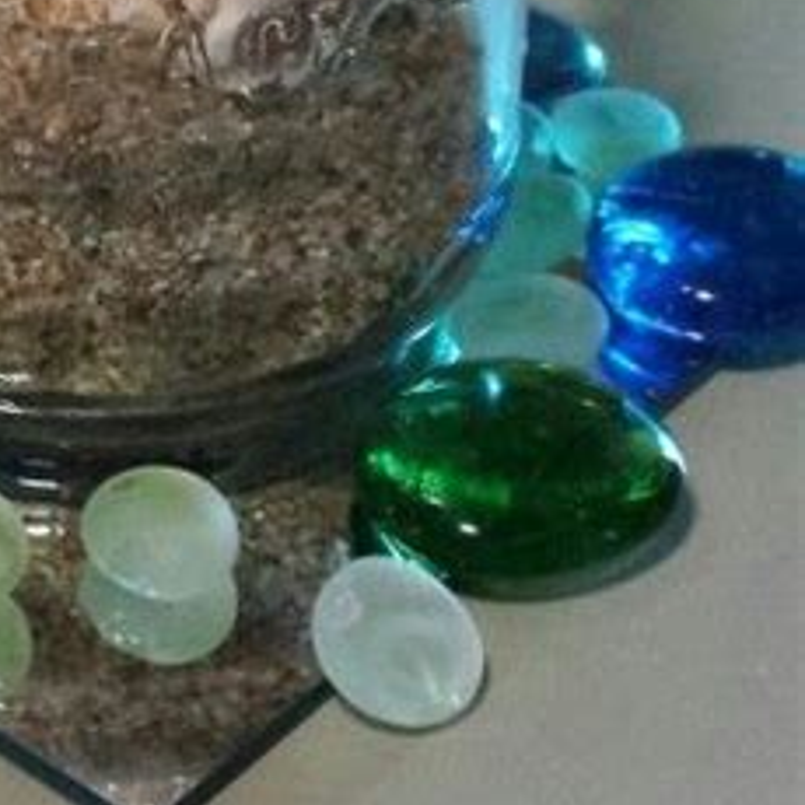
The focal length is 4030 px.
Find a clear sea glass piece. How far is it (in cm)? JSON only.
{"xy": [397, 642], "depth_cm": 39.5}
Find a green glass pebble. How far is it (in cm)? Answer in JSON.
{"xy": [512, 477], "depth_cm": 40.7}
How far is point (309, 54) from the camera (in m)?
0.41
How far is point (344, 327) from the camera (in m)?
0.41
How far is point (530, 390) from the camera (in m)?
0.41
